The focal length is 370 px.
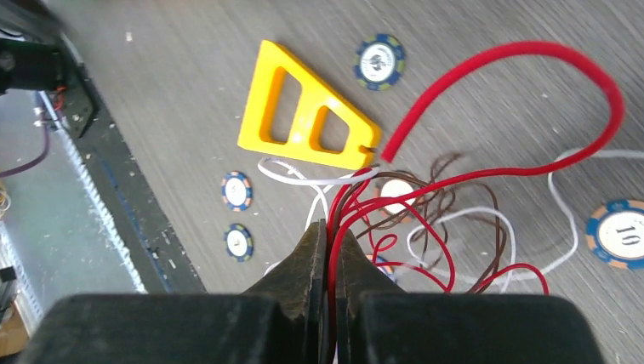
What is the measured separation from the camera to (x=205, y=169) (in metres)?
0.397

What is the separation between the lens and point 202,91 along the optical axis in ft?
1.256

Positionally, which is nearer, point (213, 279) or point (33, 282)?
point (213, 279)

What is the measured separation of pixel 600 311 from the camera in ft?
0.697

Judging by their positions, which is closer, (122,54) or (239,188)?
(239,188)

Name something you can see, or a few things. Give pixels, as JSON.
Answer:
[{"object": "cables", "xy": [453, 216]}]

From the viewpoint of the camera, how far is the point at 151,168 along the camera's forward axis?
1.488ft

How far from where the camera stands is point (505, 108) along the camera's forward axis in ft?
0.751

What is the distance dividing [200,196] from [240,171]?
0.070 metres

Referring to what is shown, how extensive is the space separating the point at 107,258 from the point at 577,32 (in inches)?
23.62

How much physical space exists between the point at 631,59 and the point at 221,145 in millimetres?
329

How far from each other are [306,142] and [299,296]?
230 mm

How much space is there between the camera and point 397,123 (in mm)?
270

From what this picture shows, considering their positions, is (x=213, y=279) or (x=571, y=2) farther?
(x=213, y=279)

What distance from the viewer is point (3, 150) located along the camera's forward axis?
0.697 meters

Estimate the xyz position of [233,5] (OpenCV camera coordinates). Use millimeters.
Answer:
(-81, -162, 345)

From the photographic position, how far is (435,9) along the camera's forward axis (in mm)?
245

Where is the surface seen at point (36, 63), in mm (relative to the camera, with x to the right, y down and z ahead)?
(-370, -153, 493)
